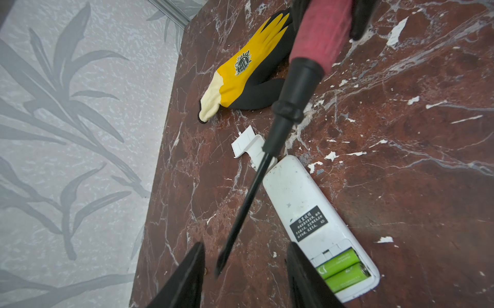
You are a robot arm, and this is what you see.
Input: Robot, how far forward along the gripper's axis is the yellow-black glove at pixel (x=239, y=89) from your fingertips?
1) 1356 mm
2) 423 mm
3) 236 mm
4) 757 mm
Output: 3)
